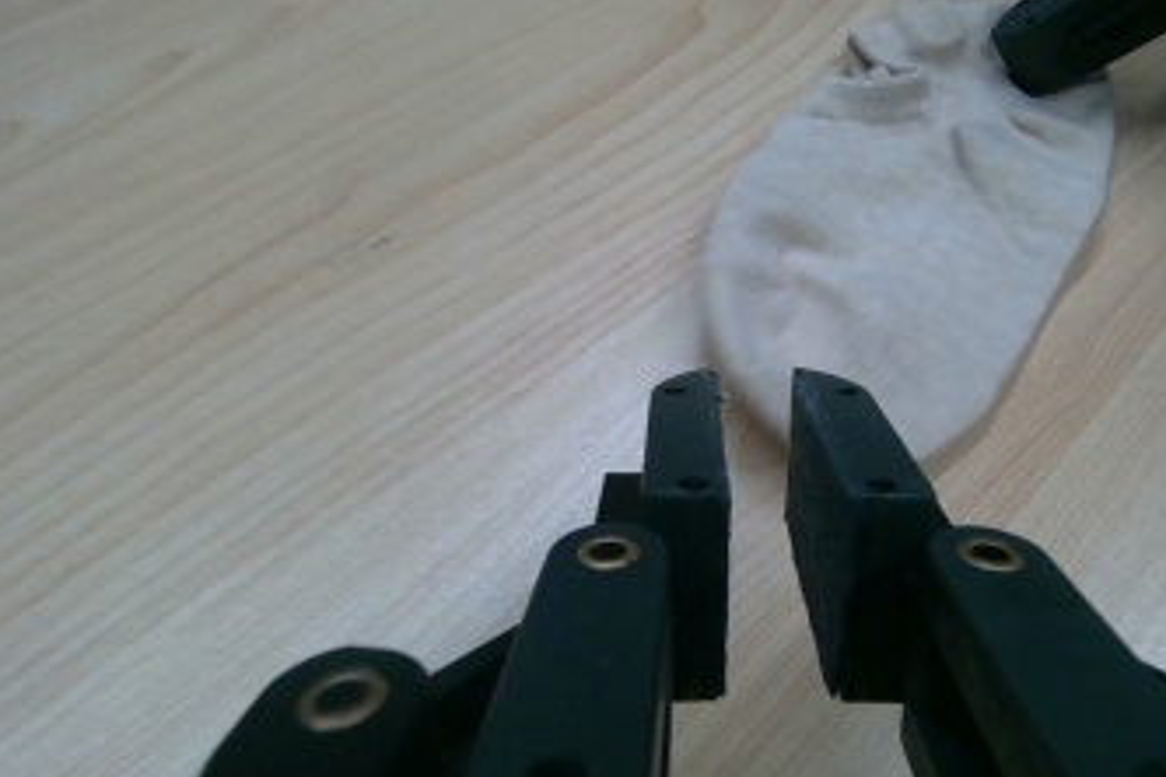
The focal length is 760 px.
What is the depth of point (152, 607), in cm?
13.9
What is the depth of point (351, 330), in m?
0.176
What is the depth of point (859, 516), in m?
0.075
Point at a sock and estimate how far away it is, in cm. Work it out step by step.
Position in the image: (919, 190)
Opposite edges: (774, 131), (1035, 331)
Size in the image = sqrt((1035 - 774)**2 + (331 - 131)**2) = 329 px
Real size ~ 8.7 cm
Distance from the camera = focal length * real size / size in the image = 760 * 8.7 / 329 = 20.1 cm
